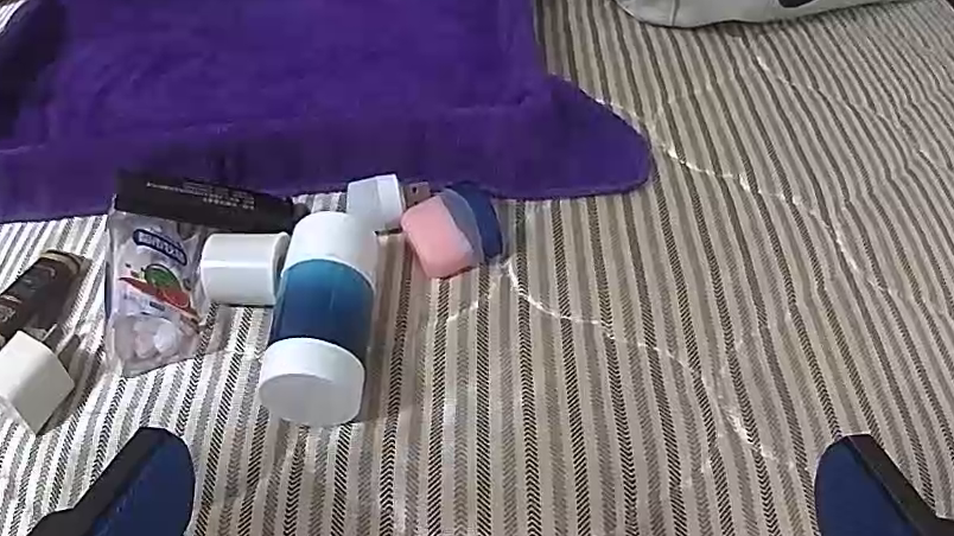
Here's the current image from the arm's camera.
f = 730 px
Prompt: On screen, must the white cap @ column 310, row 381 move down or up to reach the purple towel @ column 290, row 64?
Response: Up.

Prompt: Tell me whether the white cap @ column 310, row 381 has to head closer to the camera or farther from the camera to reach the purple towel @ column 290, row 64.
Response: Farther.

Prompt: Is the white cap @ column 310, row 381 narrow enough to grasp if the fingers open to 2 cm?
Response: No.

